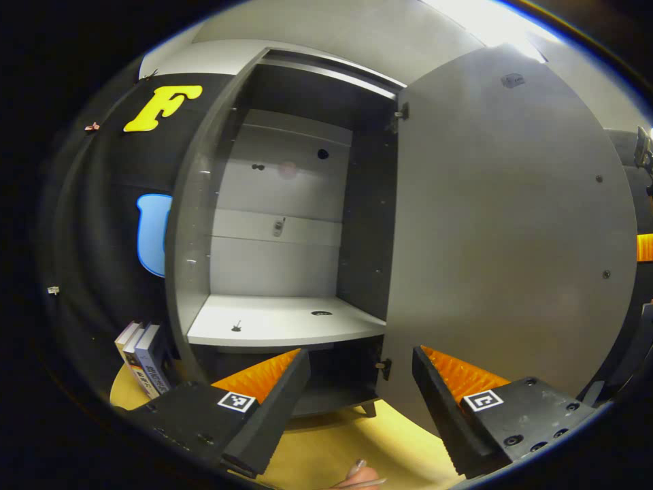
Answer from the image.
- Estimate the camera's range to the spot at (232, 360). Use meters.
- Around 0.478 meters
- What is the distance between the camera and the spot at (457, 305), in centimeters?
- Around 24.4 centimeters
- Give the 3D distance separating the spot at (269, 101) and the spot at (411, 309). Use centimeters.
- Around 68.9 centimeters
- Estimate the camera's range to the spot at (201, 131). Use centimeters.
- Around 23.4 centimeters
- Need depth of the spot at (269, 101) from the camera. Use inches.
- Around 19.2 inches
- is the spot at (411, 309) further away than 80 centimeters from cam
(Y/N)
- N
